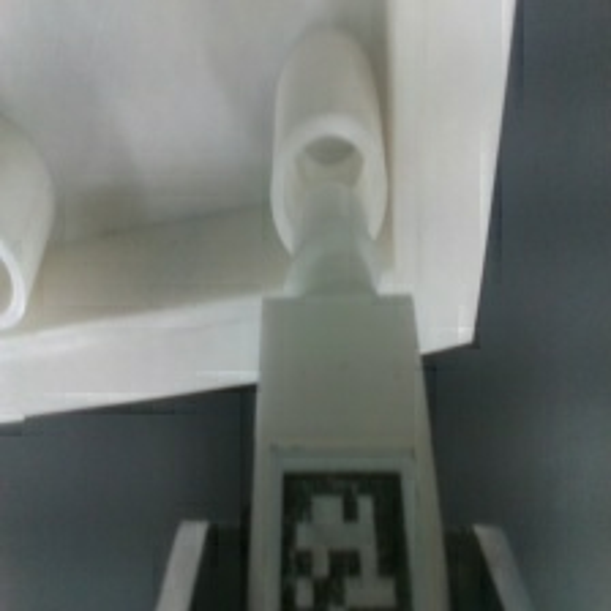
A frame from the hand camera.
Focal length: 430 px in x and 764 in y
Need depth of the panel at (165,306) from the camera.

It's 0.142 m away.

From the camera's point of view, how much farther is the point at (544,462) than the point at (173,290)?

Estimated 0.086 m.

what is distance of the round post at (334,159) to the camera

0.141 m.

Please report the distance between the lens and the point at (110,263).

0.153 m, roughly.

What depth does the camera see the point at (12,402) at?

Looks like 0.160 m.

